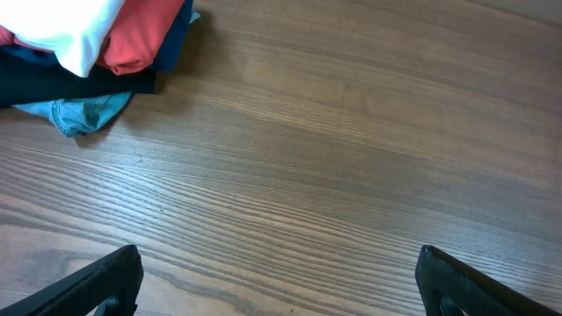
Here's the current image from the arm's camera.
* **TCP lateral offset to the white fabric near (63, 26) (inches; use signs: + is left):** 8.3
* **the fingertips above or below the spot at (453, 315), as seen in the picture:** above
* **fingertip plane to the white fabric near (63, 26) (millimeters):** 229
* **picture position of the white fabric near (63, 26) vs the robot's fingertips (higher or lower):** higher
